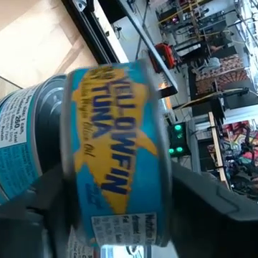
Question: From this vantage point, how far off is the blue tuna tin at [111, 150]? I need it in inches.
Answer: ~3.0 inches.

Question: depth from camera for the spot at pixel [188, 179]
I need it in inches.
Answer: ~3.3 inches.

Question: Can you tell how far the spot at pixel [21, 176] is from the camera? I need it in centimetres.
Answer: ~11.4 centimetres.

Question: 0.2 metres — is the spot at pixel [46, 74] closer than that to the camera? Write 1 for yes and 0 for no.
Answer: 0

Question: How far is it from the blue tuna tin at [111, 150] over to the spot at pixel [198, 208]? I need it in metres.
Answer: ~0.031 metres.

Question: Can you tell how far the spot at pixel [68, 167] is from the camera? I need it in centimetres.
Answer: ~7.8 centimetres.

